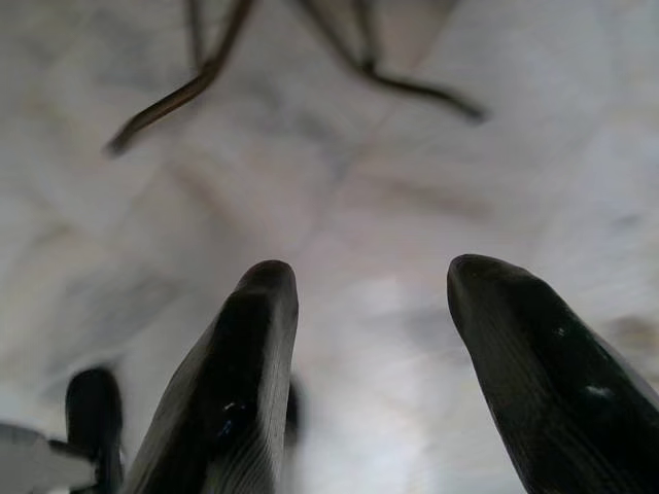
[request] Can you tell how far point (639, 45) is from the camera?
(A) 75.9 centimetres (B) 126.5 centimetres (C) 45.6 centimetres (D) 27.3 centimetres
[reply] (A)
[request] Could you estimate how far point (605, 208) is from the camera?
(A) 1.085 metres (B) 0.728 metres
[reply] (B)
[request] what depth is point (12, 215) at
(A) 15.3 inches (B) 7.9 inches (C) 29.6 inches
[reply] (C)
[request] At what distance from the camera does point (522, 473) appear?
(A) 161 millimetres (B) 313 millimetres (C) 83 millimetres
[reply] (C)
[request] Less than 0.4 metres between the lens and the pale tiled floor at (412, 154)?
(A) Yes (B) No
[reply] (B)
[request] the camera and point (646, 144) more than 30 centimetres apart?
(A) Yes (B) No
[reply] (A)
